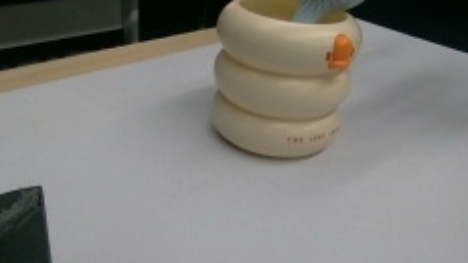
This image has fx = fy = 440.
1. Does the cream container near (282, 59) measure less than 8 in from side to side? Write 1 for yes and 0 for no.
1
